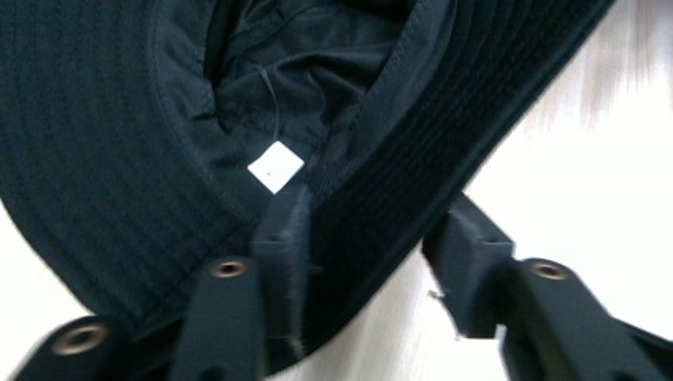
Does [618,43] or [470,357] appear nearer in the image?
[470,357]

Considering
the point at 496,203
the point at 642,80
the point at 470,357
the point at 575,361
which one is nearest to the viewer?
the point at 575,361

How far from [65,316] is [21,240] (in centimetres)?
6.2

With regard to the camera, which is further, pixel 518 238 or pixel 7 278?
pixel 7 278

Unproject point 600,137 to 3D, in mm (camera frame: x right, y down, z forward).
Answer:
(146, -30, 188)

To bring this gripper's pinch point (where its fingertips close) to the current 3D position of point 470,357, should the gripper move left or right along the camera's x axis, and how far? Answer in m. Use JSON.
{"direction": "right", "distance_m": 0.050}

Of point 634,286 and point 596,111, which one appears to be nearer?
point 634,286

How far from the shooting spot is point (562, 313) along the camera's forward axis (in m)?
0.056

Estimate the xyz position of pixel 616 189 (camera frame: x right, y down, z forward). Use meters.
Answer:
(0.143, -0.001, 0.175)

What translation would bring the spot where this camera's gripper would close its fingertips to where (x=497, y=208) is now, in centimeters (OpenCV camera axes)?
(7.4, 0.2, 6.5)

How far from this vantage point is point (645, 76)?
20.1 centimetres

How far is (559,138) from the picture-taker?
191 millimetres

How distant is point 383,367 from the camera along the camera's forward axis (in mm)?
155

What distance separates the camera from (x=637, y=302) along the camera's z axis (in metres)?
0.153

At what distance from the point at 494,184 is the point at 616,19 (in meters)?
0.149

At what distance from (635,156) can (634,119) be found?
24mm

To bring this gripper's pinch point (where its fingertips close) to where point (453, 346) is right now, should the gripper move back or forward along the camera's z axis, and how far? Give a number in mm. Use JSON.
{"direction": "forward", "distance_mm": 41}

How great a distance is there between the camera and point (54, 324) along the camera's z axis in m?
0.182

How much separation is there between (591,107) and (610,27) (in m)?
0.068

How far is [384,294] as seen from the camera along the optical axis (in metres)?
0.168

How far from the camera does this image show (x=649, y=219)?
16.7 cm

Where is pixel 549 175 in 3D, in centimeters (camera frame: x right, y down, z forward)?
(11.4, -0.8, 18.3)

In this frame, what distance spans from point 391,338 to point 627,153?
0.159 meters

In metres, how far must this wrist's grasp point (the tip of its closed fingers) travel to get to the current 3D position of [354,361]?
0.083

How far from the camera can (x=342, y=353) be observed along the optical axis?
0.523ft

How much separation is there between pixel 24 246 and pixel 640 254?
1.087 ft

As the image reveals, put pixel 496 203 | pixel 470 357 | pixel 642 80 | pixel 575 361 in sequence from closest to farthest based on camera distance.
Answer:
1. pixel 575 361
2. pixel 470 357
3. pixel 496 203
4. pixel 642 80
